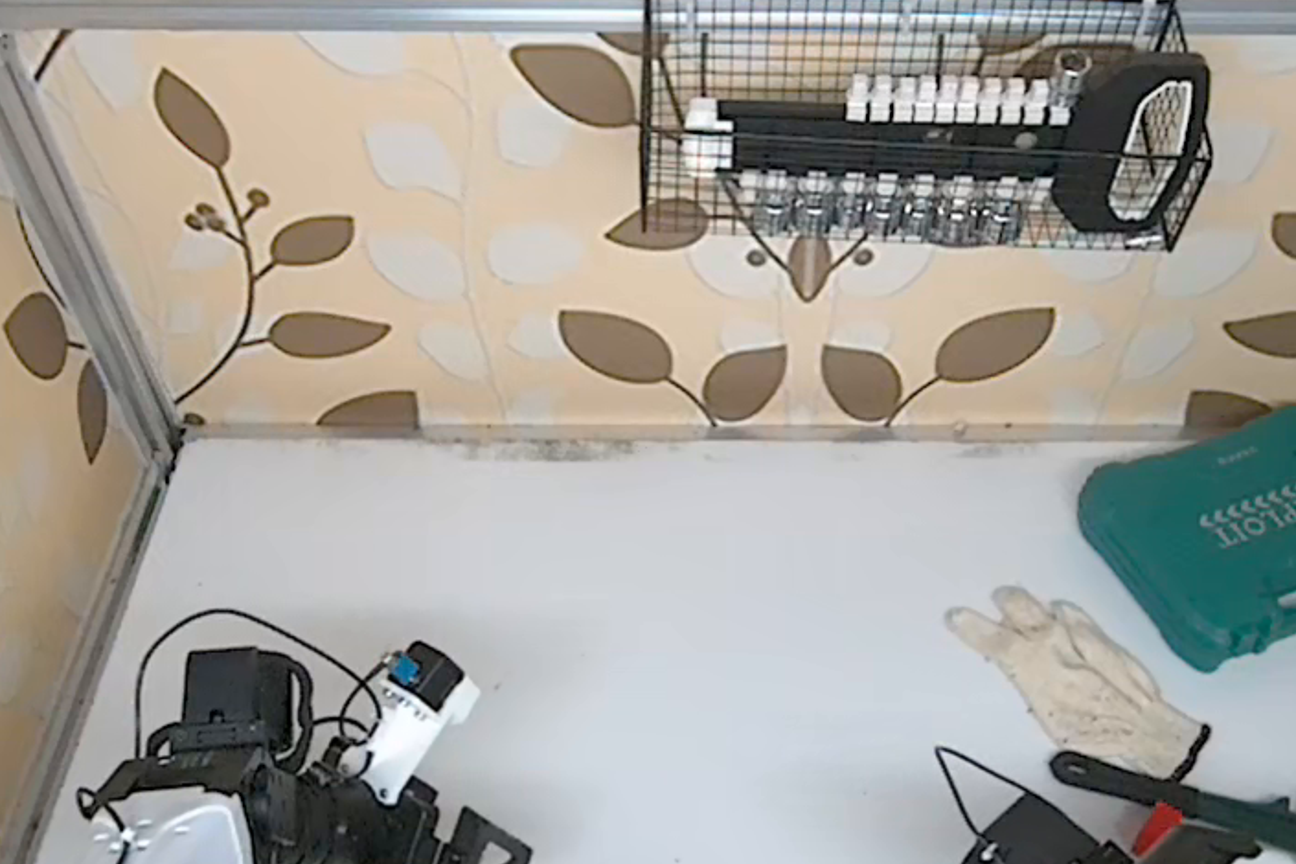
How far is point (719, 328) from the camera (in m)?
1.176
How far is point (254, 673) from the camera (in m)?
0.739
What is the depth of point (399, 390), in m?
1.222
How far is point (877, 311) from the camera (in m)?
1.152
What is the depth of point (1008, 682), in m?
1.060
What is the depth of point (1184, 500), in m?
1.118
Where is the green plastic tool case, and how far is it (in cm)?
(1232, 532), 109.0 cm
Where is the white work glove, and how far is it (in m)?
(1083, 688), 1.045 m
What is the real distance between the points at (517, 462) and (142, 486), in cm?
35.8
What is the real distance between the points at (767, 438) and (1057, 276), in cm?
29.5
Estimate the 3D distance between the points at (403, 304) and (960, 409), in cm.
50.5
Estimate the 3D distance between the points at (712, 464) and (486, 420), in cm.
21.8
